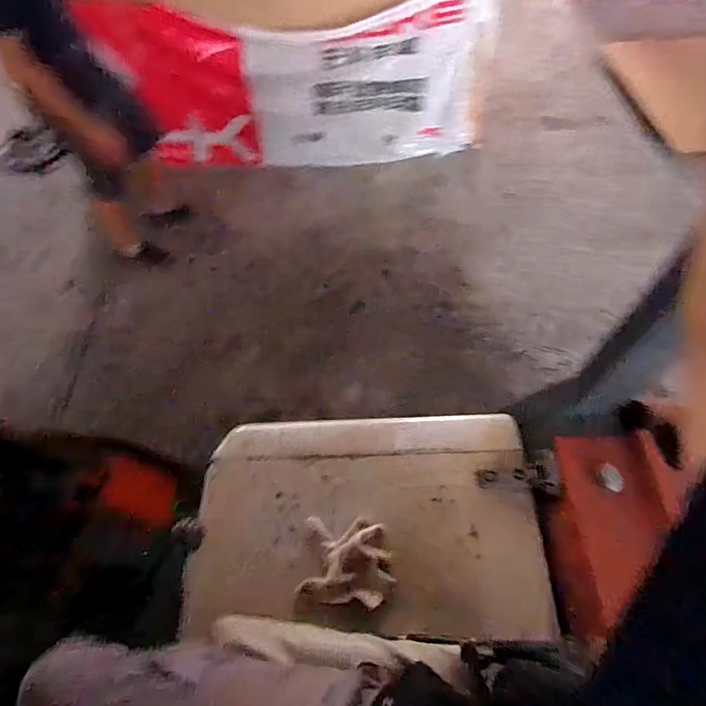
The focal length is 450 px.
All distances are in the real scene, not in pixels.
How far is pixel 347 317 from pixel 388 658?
5.294 feet

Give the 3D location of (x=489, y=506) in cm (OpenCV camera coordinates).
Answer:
(24.7, 27.7, 81.1)

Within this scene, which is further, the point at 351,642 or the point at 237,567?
the point at 237,567

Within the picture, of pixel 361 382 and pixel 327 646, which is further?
pixel 361 382

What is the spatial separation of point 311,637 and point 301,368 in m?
1.483

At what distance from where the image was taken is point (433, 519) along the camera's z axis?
0.817 meters

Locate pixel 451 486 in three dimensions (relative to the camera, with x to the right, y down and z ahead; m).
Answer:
(0.183, 0.246, 0.830)

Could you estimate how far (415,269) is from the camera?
2.199m

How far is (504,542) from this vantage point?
790 mm

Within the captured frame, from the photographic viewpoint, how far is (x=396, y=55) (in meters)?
2.359

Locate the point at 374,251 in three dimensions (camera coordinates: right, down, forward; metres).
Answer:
(0.102, -0.489, 2.159)

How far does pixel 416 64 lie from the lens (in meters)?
2.415

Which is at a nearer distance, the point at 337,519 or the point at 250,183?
the point at 337,519

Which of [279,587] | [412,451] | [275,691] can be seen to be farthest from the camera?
[412,451]

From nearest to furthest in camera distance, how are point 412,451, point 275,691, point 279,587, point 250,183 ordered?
point 275,691, point 279,587, point 412,451, point 250,183

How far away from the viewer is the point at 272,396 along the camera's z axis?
2.018 m

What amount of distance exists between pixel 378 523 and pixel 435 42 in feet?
7.818

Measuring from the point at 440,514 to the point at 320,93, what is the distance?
8.092 feet

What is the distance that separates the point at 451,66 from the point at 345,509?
241.5 cm

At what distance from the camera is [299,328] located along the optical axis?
2.059 meters

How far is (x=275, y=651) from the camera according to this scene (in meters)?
0.599

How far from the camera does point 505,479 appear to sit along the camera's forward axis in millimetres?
818

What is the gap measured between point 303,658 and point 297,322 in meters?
1.578
